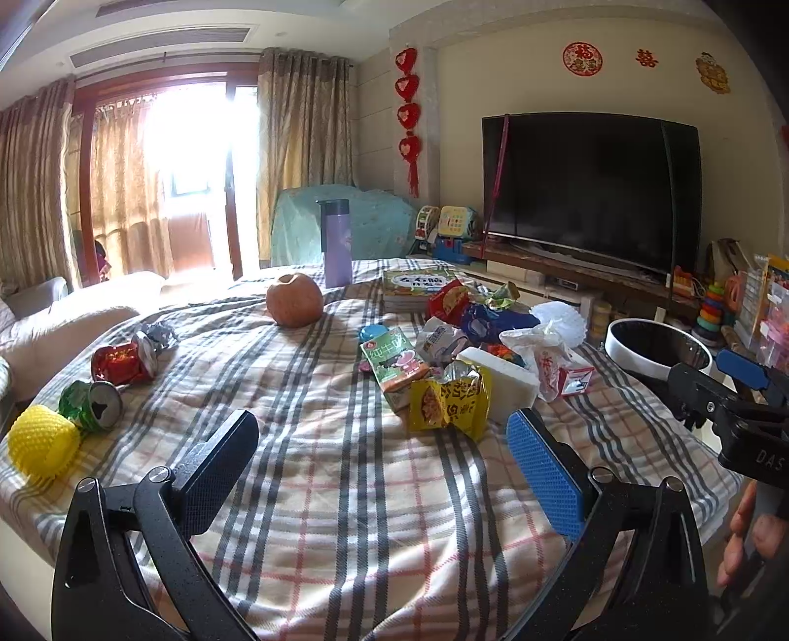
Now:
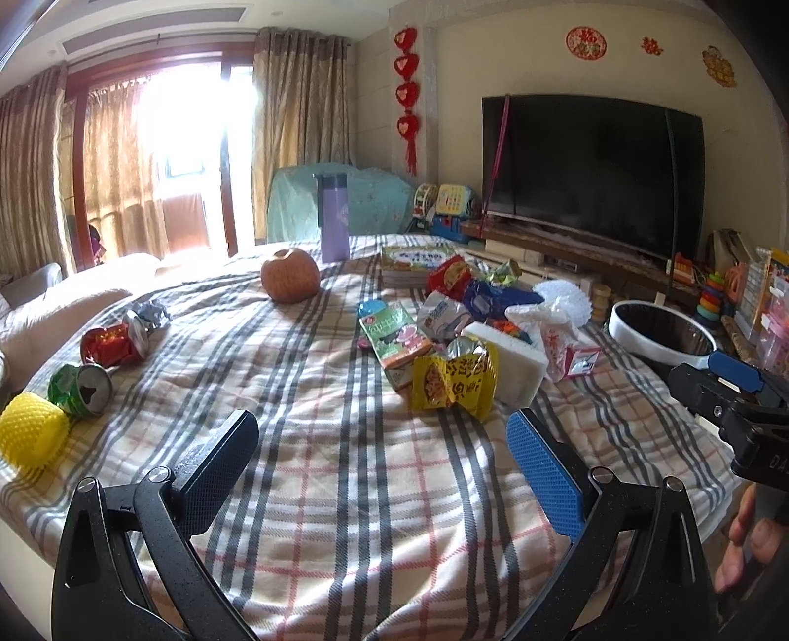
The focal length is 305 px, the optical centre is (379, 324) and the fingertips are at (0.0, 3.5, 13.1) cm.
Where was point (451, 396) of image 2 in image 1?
[446, 417]
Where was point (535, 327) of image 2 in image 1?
[529, 349]
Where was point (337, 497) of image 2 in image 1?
[338, 510]
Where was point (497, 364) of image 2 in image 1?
[491, 387]
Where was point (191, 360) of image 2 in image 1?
[199, 381]
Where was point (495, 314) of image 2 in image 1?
[491, 338]
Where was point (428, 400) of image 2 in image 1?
[425, 421]
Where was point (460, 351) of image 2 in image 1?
[456, 374]
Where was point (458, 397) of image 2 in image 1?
[452, 418]
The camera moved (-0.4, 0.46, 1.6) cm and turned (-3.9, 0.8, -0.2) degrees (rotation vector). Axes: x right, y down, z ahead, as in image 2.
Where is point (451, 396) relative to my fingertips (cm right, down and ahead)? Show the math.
In image 1: (446, 417)
Lens distortion: too large to triangulate
Depth ≈ 21.9 cm
Right of the camera ≈ 5.4 cm
Down from the camera ≈ 5.4 cm
Offset = (right, down, depth) − fingertips = (5.4, 5.4, 21.9) − (0.0, 3.5, 13.1) = (5.4, 1.9, 8.8) cm
If I closed now, would that point be between the fingertips? no
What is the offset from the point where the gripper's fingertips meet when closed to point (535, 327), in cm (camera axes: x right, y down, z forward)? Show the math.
In image 1: (529, 349)
Lens distortion: too large to triangulate
Depth ≈ 26.2 cm
Right of the camera ≈ 14.7 cm
Down from the camera ≈ 0.3 cm
Offset = (right, down, depth) − fingertips = (14.7, 0.3, 26.2) − (0.0, 3.5, 13.1) = (14.7, -3.2, 13.1) cm
If I closed now, would that point be between the fingertips? no
